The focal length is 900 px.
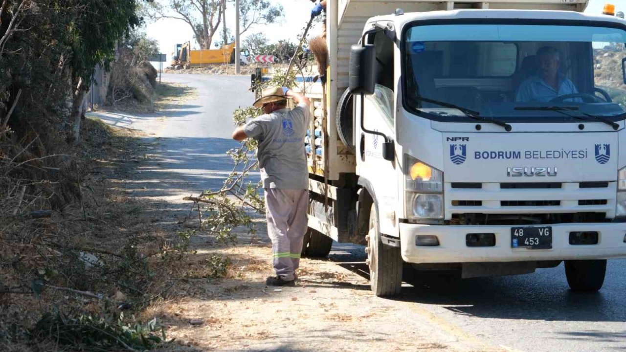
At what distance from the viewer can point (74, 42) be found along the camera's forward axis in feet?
42.2

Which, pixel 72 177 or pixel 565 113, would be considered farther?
pixel 72 177

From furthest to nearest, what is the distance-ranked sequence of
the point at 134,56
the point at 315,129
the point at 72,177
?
the point at 134,56
the point at 72,177
the point at 315,129

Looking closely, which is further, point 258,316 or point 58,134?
point 58,134

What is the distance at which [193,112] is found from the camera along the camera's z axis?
36.3 meters

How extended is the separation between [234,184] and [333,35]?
2.60m

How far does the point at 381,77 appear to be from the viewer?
755 centimetres

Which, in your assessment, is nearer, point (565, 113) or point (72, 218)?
point (565, 113)

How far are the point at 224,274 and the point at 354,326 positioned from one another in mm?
2305

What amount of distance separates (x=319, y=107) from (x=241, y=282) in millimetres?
1852

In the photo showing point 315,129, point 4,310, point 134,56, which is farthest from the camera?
point 134,56

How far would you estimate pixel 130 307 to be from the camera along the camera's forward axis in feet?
22.9

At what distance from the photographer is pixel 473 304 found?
24.8ft

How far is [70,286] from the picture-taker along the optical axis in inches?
290

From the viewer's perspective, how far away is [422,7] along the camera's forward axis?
26.7ft

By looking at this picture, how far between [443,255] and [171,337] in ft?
6.87

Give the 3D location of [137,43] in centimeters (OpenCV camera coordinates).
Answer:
(-904, -682, 4656)

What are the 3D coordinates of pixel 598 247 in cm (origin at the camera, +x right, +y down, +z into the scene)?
(218, 54, 690)

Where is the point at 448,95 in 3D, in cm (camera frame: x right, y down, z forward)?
(105, -63, 698)

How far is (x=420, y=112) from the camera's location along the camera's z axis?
22.6 ft

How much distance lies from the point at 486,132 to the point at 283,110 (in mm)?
2238

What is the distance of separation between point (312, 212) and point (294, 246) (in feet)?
4.08

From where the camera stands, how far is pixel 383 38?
7.61 m
